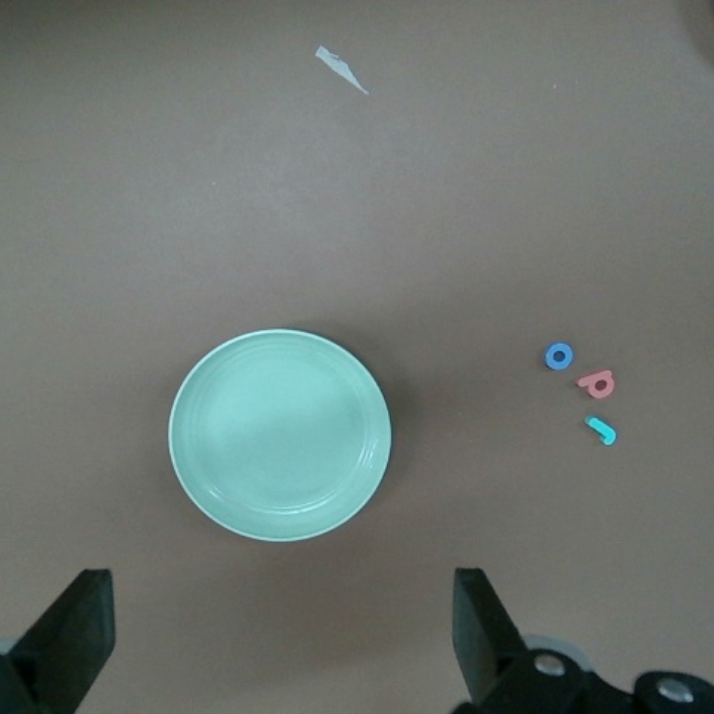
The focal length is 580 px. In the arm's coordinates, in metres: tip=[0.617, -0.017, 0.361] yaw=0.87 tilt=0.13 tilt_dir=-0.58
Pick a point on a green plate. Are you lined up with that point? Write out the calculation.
Green plate: pixel (278, 430)
Spot straight below the gripper: (302, 346)
Offset right in the picture ≈ -0.024 m
Offset up in the picture ≈ -0.080 m
Picture right, in the arm's axes = (cos(yaw), sin(yaw)) = (cos(0.87), sin(0.87)) = (0.645, 0.764)
Picture up, in the arm's axes = (-sin(yaw), cos(yaw)) = (-0.764, 0.645)
Move = offset right × picture right + offset up × picture up = -0.024 × (0.645, 0.764) + (-0.080) × (-0.764, 0.645) = (0.046, -0.070) m
New position = tip + move = (0.617, -0.017) + (0.046, -0.070) = (0.663, -0.087) m
Distance to move = √(0.046² + (-0.070)²) = 0.084 m
Lined up (within 0.02 m)? 0.084 ≥ 0.02, so no
